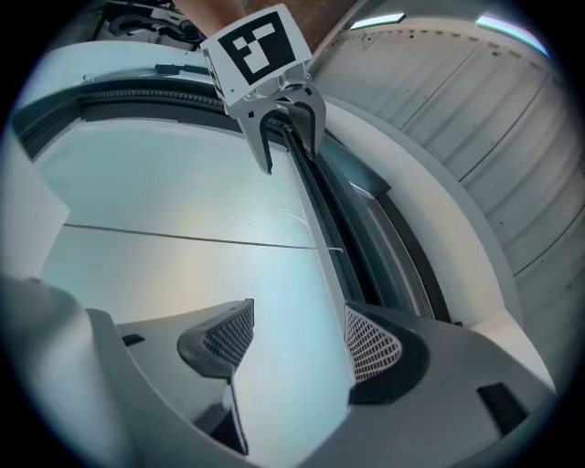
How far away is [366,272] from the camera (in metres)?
0.141

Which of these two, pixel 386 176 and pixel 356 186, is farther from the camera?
pixel 386 176

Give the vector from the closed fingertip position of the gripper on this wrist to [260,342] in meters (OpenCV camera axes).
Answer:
(-0.032, 0.067, 0.022)

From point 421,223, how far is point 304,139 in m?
0.808

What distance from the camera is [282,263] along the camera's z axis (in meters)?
0.202

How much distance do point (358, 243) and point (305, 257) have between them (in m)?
0.100

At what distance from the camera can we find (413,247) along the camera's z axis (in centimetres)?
61.0

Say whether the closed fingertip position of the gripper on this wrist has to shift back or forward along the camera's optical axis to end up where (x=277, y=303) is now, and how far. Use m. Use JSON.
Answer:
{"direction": "forward", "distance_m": 0.059}

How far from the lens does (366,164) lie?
0.627 meters

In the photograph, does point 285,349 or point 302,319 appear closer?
point 285,349

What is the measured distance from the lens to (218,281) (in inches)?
5.62

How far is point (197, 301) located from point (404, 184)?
104.5 centimetres

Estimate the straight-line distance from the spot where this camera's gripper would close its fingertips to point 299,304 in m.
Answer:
0.086

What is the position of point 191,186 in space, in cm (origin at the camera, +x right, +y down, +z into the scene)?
(-16.7, -7.8, 18.5)

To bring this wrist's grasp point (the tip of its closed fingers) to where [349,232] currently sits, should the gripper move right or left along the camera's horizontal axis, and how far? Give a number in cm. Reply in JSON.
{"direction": "right", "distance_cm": 7.5}

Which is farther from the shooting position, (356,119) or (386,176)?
(356,119)

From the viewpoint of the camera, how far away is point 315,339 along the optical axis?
161 mm

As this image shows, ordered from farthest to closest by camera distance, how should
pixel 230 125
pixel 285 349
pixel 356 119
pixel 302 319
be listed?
pixel 356 119 → pixel 230 125 → pixel 302 319 → pixel 285 349

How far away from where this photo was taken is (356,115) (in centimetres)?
108.3

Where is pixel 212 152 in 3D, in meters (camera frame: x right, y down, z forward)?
(-0.181, -0.181, 0.250)

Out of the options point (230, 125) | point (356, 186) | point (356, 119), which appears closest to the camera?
point (230, 125)

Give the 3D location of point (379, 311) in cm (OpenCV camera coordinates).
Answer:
(5.5, 5.0, 7.4)

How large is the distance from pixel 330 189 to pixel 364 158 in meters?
1.049

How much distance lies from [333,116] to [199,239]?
1.877m

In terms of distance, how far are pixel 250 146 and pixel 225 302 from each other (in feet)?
0.642

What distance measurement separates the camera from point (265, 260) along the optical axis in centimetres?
19.1

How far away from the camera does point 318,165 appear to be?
0.235 metres
